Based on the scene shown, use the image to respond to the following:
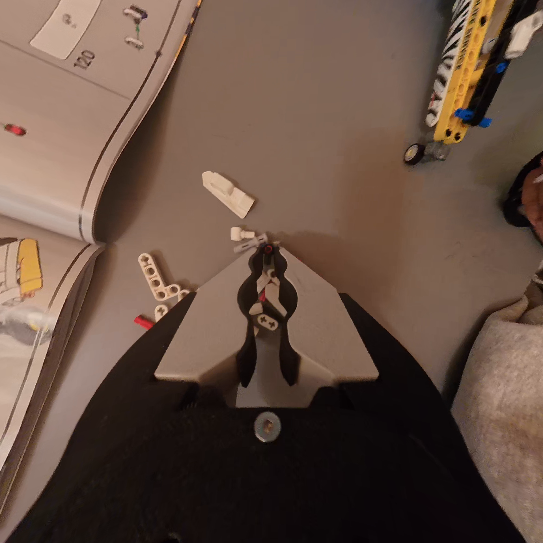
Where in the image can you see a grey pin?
(249, 243)

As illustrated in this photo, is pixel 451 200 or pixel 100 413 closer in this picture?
pixel 100 413

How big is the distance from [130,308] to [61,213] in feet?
0.21

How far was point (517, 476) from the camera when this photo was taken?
14.6 centimetres

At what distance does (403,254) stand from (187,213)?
0.17 metres

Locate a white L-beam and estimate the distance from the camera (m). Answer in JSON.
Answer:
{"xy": [155, 279], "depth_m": 0.142}

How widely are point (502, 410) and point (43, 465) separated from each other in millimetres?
311

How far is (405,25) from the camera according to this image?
18.1 cm

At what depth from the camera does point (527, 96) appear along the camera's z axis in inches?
8.31

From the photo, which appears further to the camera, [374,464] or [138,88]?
[138,88]

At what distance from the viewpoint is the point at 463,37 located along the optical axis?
5.43 inches

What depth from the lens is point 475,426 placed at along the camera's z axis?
17.1cm

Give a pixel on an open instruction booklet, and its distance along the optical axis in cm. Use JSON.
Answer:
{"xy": [73, 117], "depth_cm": 11.6}

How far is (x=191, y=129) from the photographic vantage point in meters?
0.15

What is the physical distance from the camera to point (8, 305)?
0.12 metres

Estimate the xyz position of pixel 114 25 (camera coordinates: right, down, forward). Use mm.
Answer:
(-92, -145, 134)

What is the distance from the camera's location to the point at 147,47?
138 millimetres

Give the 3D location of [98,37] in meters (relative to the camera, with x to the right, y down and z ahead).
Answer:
(-0.099, -0.134, 0.131)

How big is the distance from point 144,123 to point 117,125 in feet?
0.09

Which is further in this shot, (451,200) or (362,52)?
(451,200)

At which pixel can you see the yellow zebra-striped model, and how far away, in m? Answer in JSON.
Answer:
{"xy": [467, 73], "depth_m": 0.140}

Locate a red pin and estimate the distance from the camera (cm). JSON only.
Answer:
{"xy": [143, 321], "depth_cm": 14.5}
